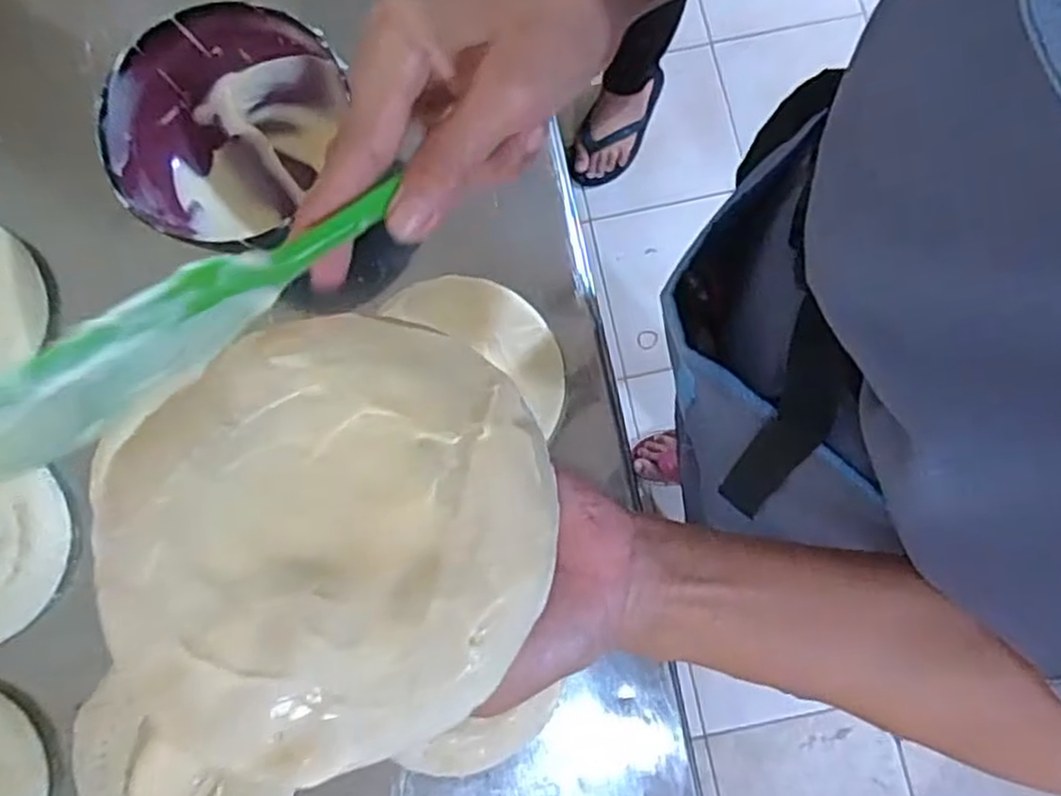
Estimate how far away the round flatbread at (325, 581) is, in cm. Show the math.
Edge pixels: (322, 316), (322, 784)
Actual size: about 15.2 cm
Size in the image = 784 - 316 = 468 px
Focal length: about 740 px
Distance from the camera = focal length * actual size / size in the image = 740 * 15.2 / 468 = 24.0 cm
